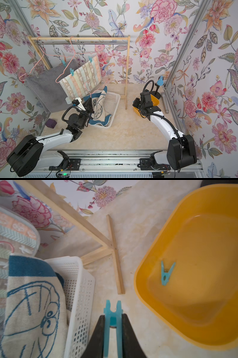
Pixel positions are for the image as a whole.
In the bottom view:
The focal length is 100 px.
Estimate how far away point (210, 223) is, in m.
0.219
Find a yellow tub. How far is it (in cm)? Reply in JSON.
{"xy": [204, 318], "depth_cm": 18.6}
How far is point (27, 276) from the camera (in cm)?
25.5
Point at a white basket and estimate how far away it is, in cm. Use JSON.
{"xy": [81, 297], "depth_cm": 25.7}
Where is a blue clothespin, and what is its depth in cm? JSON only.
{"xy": [112, 321], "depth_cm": 9.5}
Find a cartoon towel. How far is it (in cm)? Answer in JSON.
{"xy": [35, 303], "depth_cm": 26.7}
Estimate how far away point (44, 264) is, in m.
0.308
